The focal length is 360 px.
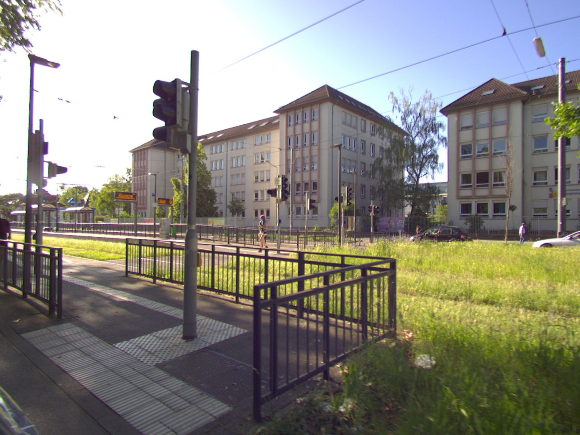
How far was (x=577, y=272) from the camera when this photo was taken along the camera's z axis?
9.25m

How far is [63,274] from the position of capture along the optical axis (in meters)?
9.18

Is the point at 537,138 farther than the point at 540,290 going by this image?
Yes

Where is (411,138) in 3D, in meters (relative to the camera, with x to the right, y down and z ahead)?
(15.16, -9.56, 45.36)

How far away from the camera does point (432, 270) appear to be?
1037 centimetres

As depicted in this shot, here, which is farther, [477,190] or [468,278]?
[477,190]

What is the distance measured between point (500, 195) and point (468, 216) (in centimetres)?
758

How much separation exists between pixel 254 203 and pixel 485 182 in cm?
3612

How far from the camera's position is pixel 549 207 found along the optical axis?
36650mm

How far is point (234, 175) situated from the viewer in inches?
2674

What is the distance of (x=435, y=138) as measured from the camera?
4622cm

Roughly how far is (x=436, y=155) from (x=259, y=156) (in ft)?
96.5

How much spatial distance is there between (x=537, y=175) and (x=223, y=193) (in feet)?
163

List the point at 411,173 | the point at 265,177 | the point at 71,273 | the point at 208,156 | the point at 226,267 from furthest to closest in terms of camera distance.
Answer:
the point at 208,156 → the point at 265,177 → the point at 411,173 → the point at 226,267 → the point at 71,273

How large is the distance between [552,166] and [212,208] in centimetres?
4767

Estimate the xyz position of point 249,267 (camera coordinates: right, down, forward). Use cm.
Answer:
(-117, 141, 1045)

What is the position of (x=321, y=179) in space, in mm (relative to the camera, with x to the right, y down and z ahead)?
(4103, -4922, 47779)

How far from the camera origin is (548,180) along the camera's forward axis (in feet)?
121

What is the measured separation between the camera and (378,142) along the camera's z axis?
58.4 metres

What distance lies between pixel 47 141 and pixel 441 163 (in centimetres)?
4744

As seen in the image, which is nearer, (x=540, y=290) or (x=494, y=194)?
(x=540, y=290)

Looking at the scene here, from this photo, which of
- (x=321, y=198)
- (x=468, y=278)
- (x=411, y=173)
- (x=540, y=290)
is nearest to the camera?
(x=540, y=290)

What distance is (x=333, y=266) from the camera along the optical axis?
30.8 feet
